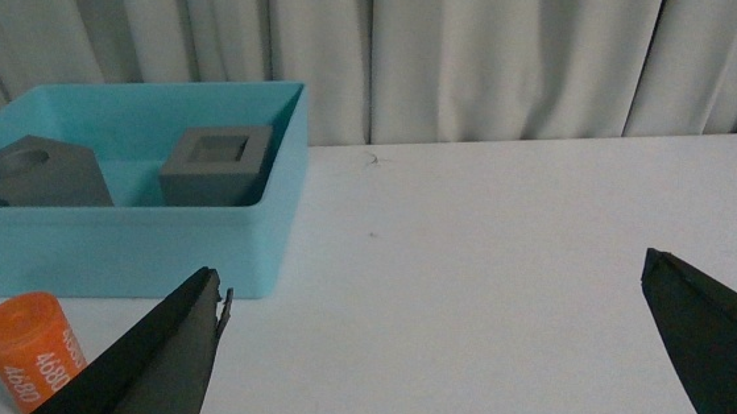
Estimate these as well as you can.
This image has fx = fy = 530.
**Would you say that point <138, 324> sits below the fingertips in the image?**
Yes.

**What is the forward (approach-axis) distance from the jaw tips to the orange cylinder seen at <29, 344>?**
Estimated 142 mm.

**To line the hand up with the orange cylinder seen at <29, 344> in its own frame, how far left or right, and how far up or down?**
Move 217 mm to the left and 192 mm down.

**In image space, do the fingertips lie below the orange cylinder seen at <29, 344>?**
No.

